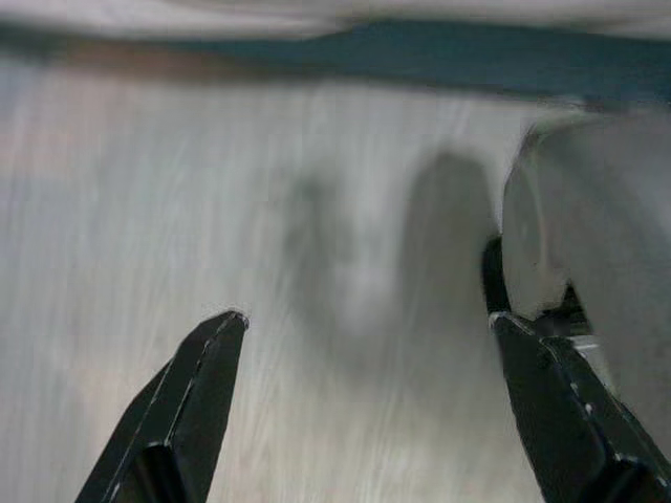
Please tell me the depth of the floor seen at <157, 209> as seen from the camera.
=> 61.0 cm.
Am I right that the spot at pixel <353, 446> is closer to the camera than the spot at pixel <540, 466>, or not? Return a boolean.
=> False
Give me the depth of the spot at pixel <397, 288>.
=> 54.9 cm.
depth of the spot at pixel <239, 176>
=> 58.6 cm.
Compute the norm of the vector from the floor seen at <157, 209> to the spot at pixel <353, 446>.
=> 42.3 cm.
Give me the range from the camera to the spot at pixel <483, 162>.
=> 52.8 cm.
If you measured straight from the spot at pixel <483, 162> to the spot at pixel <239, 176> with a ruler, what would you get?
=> 32.1 cm.
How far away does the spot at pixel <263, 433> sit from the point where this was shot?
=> 58.0 cm.
